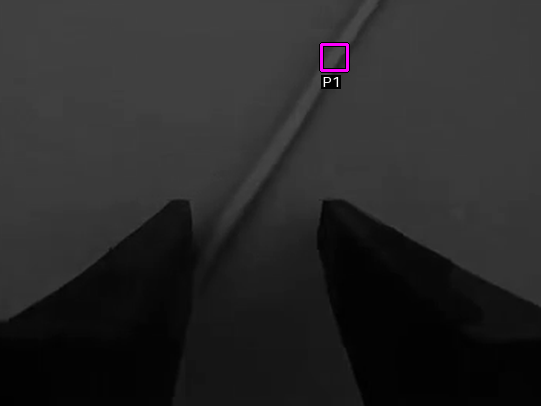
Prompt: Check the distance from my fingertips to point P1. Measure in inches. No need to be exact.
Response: The distance from the fingertips to point P1 is 2 in.

